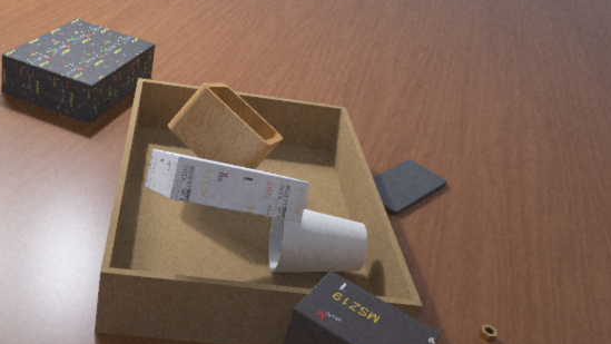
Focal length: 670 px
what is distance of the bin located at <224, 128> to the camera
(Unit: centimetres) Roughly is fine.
79 cm.
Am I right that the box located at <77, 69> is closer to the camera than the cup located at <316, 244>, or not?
No.
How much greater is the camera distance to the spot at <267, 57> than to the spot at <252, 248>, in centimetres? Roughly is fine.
49 cm.
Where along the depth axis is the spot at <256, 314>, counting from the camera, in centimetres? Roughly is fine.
64 cm.
